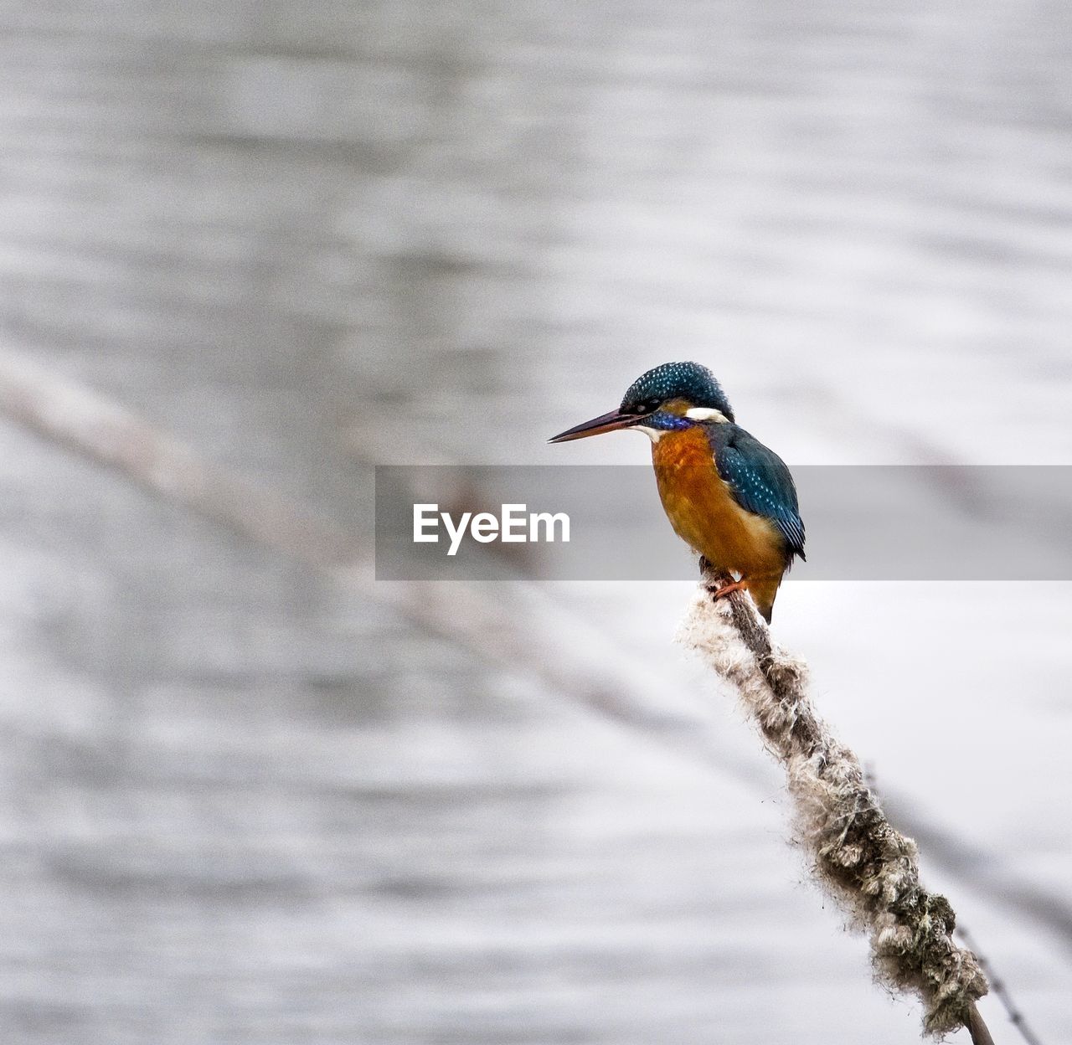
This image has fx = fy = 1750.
- Which of the kingfisher and pixel 182,271 is the camera farther from?
= pixel 182,271
- what depth is pixel 827,843 at
Measure in cm. Digits only.
= 63.3
- Say the depth of pixel 399,544. Measure in cm. Digits only.
= 95.4
